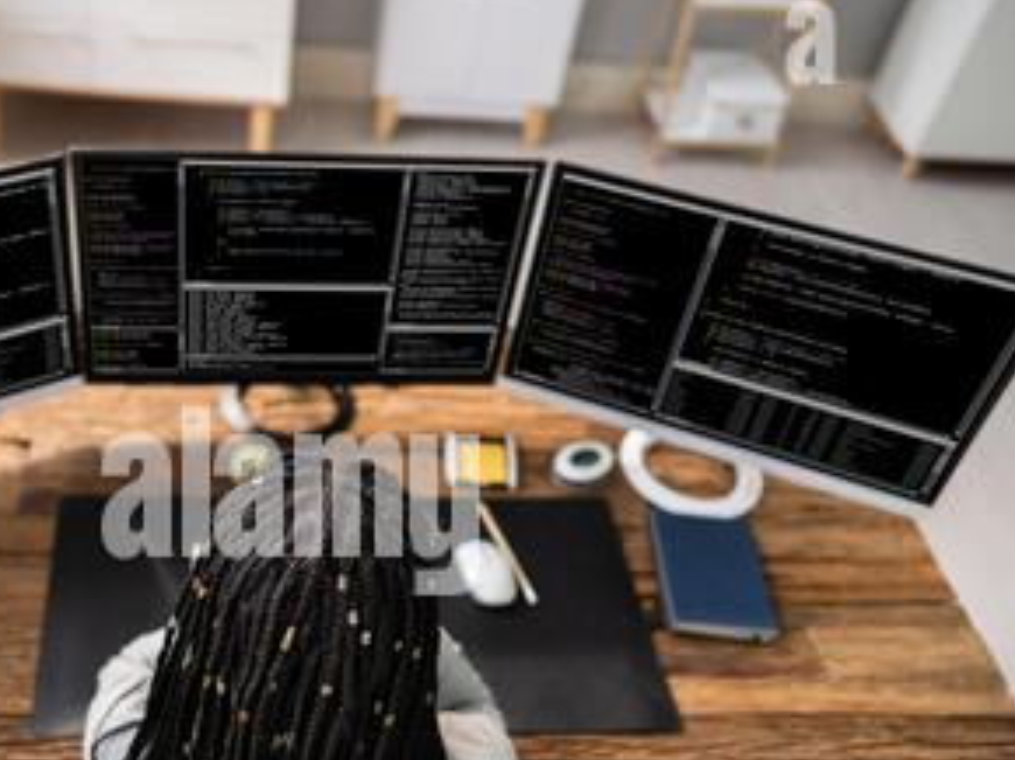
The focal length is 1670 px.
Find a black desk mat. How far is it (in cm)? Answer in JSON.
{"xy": [505, 646], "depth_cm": 202.1}
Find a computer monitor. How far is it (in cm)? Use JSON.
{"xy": [768, 334], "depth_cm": 200.1}
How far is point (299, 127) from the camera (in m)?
4.345
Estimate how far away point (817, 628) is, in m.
2.067
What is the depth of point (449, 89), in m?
4.147
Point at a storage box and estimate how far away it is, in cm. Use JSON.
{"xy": [726, 103], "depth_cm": 410.3}
